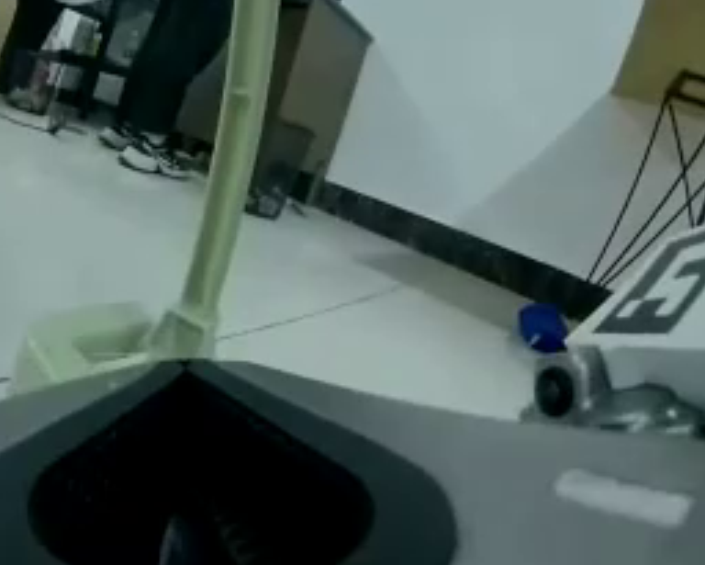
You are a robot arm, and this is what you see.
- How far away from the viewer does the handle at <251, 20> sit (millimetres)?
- 119 millimetres
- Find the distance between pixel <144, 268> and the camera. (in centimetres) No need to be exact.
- 46 centimetres
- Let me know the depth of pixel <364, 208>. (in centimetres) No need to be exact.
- 167 centimetres
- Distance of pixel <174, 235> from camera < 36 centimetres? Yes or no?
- No
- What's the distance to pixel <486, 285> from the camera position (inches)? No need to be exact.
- 57 inches
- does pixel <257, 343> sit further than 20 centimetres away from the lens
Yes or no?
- Yes
